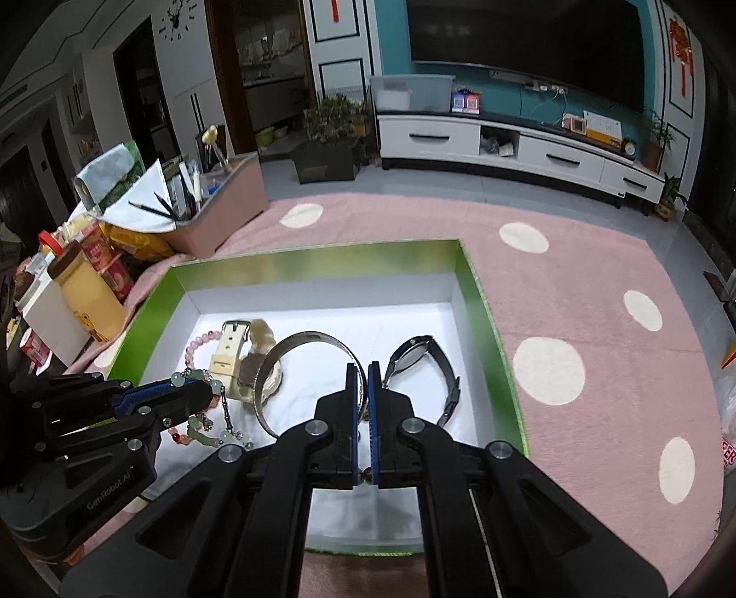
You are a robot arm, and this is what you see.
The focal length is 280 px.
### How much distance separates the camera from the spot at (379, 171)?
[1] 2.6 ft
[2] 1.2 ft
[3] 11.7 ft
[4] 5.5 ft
4

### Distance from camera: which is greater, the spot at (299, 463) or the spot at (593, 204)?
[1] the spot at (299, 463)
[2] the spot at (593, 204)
2

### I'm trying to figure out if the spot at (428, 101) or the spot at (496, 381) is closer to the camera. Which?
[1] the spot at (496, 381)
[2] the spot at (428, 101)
1

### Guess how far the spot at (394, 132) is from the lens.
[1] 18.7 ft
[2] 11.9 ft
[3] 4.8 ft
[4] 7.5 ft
3

